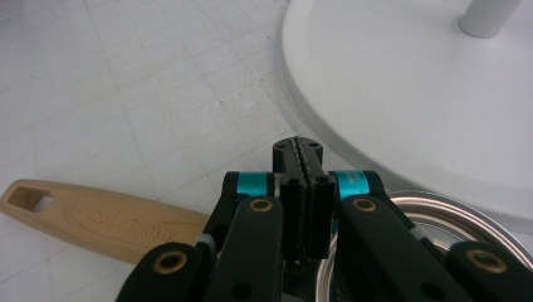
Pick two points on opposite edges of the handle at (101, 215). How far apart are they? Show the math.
Physical size ~ 2.2 cm
Edges: (93, 251), (108, 192)
Size in the image = sqrt((108 - 93)**2 + (251 - 192)**2) = 61 px
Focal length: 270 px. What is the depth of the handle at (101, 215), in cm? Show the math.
Depth = focal length * physical size / size in the image = 270 * 2.2 / 61 = 9.7 cm
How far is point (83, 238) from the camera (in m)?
0.100
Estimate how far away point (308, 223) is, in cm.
7.6
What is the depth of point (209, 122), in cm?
13.9
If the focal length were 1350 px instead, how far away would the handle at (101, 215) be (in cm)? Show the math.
Depth = focal length * physical size / size in the image = 1350 * 2.2 / 61 = 48.7 cm
